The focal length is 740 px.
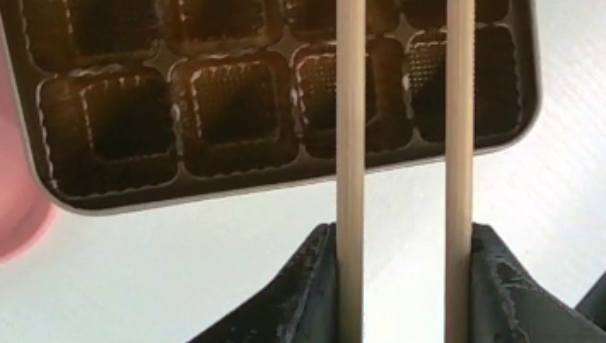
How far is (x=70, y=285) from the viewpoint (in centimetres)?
32.2

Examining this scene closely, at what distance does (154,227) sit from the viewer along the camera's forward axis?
1.052 ft

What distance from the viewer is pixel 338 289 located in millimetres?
119

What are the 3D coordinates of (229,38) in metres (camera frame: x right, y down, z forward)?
(-0.025, -0.048, 0.267)

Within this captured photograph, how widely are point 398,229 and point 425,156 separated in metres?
0.068

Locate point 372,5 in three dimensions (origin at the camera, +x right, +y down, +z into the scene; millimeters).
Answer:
(26, -61, 269)

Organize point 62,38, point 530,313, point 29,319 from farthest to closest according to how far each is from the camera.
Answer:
point 29,319 > point 62,38 > point 530,313

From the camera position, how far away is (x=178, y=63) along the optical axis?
0.867 feet

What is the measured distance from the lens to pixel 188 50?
0.265m

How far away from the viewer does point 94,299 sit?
32.4 cm

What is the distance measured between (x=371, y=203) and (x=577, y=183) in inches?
3.94

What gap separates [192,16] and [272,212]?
97mm

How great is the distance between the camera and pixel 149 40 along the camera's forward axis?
0.265 m

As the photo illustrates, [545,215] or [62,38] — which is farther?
[545,215]

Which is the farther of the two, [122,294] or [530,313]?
[122,294]

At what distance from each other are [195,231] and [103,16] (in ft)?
0.331

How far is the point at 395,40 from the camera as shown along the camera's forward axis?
0.268 meters

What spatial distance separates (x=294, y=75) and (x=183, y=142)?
0.152 feet

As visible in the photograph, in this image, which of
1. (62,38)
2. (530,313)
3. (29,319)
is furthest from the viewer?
(29,319)

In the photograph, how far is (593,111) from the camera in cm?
32.9

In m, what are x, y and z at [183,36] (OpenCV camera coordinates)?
(-0.041, -0.048, 0.266)

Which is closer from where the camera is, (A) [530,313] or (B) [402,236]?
(A) [530,313]

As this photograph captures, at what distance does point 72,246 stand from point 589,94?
0.778 feet
